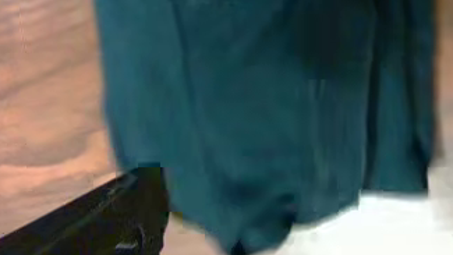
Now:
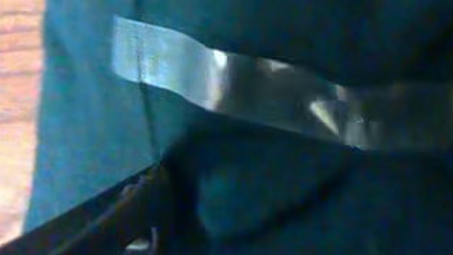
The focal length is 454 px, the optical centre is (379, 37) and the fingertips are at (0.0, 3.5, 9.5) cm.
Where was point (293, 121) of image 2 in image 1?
out of view
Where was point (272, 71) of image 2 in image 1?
out of view
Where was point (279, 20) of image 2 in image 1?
out of view
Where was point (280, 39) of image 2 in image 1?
out of view
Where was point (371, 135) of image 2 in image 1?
out of view
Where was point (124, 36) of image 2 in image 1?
out of view
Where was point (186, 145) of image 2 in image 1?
[196, 14]
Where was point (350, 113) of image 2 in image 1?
out of view
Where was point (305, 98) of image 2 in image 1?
out of view
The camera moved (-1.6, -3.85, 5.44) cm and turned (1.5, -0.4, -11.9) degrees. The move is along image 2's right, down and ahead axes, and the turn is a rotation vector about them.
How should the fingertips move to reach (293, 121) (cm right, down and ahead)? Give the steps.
Match in image 1: out of view, so can't triangulate
Depth by eye ~ 8.4 cm
Right of the camera = (x - centre x) * depth / focal length = (293 - 379) * 8.4 / 454 = -1.6 cm
Down from the camera = (y - centre y) * depth / focal length = (121 - 37) * 8.4 / 454 = 1.6 cm
Offset = (right, down, depth) - fingertips = (-1.6, 1.6, 8.4) - (0.0, 3.5, 9.5) = (-1.6, -1.9, -1.1) cm
Is that point where the fingertips would close? no
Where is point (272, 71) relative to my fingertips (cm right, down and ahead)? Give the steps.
Match in image 1: out of view, so can't triangulate
Depth by eye ~ 8.4 cm
Right of the camera = (x - centre x) * depth / focal length = (272 - 379) * 8.4 / 454 = -2.0 cm
Down from the camera = (y - centre y) * depth / focal length = (71 - 37) * 8.4 / 454 = 0.6 cm
Offset = (right, down, depth) - fingertips = (-2.0, 0.6, 8.4) - (0.0, 3.5, 9.5) = (-2.0, -2.9, -1.1) cm
Is that point where the fingertips would close? no
